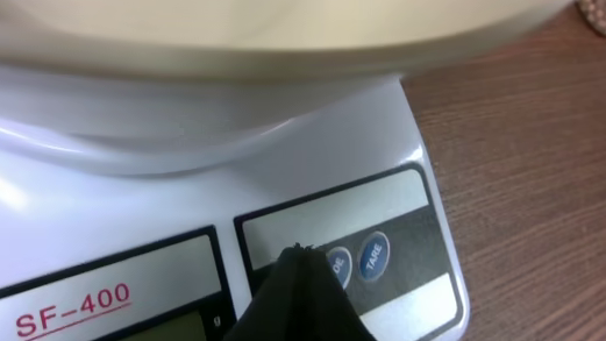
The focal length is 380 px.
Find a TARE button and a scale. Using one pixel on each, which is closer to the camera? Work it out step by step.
TARE button: at (375, 249), depth ≈ 11.7 cm
Scale: at (88, 257), depth ≈ 8.6 cm
Comparison: 8.6 < 11.7
Closer to the camera: scale
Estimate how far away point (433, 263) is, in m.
0.12
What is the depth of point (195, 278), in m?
0.10
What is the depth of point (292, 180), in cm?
11.1
